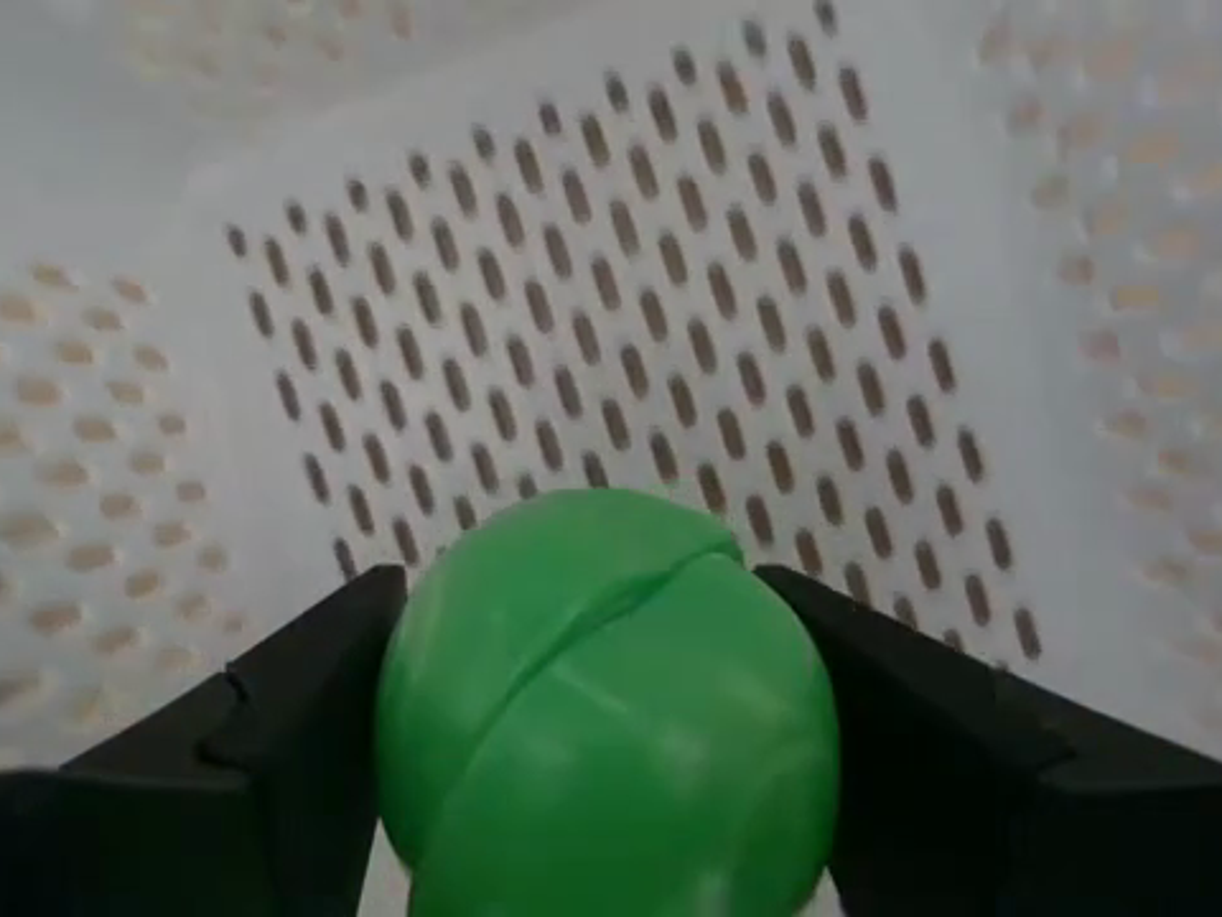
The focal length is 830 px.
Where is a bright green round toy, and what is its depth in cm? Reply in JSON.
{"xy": [612, 737], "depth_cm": 6.6}
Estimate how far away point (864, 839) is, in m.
0.081
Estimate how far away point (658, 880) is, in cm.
6.4
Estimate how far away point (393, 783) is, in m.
0.075
